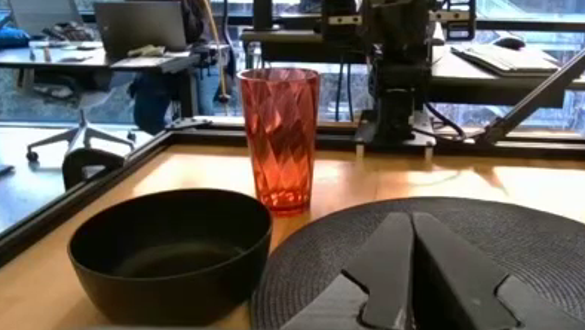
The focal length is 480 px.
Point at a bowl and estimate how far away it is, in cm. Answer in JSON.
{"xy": [168, 251], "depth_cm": 46.6}
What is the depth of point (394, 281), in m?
0.07
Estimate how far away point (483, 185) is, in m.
0.66
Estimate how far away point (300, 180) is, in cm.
56.1
